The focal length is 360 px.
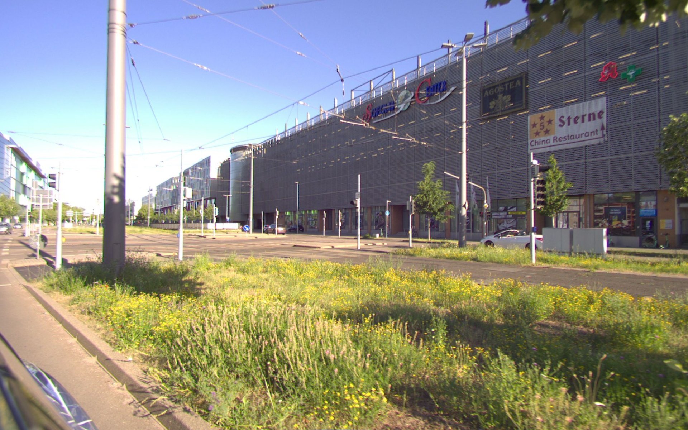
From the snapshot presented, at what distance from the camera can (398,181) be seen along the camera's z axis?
54.0 meters

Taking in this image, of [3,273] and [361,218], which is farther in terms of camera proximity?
[361,218]

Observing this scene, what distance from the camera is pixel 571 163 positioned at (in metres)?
34.1

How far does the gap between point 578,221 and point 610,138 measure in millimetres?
8291

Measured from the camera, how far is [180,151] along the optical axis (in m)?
14.4

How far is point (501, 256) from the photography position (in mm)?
16637

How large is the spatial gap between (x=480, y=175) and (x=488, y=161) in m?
1.74

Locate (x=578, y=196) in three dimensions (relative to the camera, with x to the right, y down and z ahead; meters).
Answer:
(24.11, -1.65, 35.93)

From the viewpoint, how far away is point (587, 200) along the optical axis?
1312 inches

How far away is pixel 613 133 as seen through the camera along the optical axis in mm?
31729

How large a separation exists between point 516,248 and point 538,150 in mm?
21249

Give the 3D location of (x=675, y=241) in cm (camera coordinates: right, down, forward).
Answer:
(2666, 215, 2829)

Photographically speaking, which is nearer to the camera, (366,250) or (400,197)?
(366,250)

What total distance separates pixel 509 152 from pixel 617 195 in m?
10.9

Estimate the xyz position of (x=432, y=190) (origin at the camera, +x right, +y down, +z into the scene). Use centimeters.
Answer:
(979, -237, 3739)

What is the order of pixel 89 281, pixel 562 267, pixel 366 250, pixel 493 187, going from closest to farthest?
pixel 89 281, pixel 562 267, pixel 366 250, pixel 493 187

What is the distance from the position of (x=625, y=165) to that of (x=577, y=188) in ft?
13.0

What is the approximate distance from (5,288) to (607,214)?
3986cm

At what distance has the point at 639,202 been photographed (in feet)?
99.3

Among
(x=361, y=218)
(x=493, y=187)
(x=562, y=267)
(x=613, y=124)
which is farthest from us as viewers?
(x=361, y=218)

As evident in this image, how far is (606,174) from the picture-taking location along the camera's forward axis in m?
31.7

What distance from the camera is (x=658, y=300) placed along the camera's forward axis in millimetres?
7552

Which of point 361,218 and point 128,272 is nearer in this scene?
point 128,272
